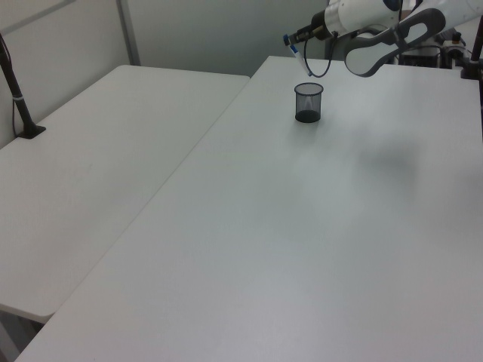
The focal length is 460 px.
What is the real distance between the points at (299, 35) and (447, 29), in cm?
40.1
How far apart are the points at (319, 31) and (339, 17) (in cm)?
8.0
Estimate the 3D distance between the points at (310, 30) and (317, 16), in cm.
3.9
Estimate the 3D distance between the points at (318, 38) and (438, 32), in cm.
34.6
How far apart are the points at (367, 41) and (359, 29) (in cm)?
11.1
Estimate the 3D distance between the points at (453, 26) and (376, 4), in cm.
18.7
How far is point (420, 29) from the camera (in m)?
1.004
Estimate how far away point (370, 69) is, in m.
1.120
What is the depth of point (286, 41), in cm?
135.6
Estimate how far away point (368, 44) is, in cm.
108.8
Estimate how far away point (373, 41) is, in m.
1.082
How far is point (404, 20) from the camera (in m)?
1.026
